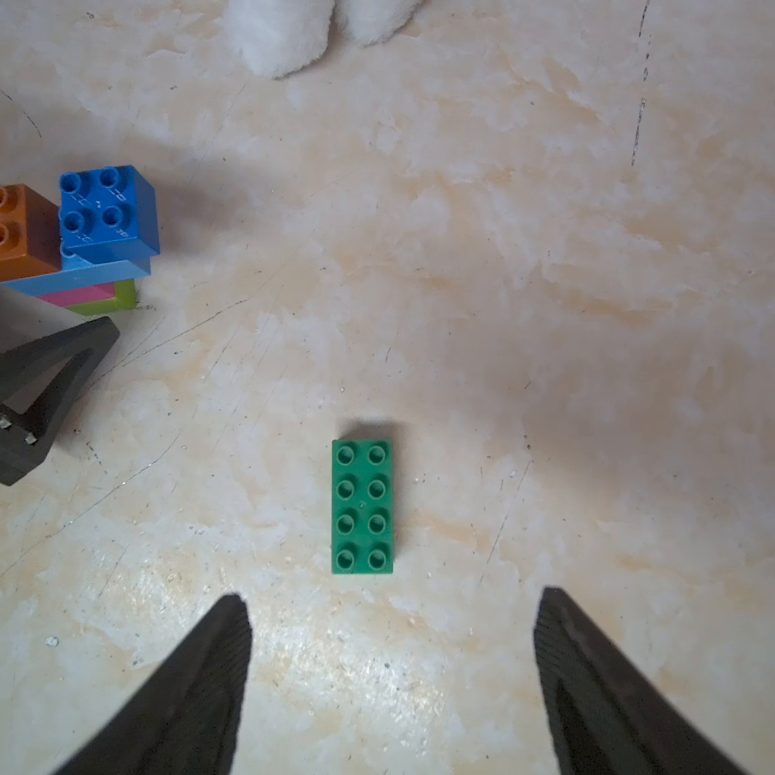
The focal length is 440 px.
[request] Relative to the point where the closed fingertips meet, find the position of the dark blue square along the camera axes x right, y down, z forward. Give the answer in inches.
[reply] [-4.7, -4.7, 3.6]
